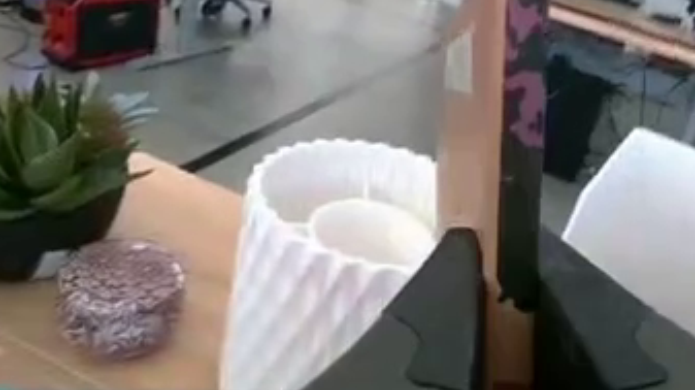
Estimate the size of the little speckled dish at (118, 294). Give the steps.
Physical size ~ 6.4 cm
Edge pixels: (120, 238), (120, 360)
Size in pixels = 360 - 238 = 122 px
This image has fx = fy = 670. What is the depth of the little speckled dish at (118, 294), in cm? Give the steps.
Depth = focal length * physical size / size in pixels = 670 * 6.4 / 122 = 35.1 cm
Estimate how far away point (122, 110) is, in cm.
38.3
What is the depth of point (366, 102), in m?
3.455
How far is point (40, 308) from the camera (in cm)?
35.5
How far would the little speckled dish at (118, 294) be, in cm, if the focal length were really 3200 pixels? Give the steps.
Depth = focal length * physical size / size in pixels = 3200 * 6.4 / 122 = 167.9 cm
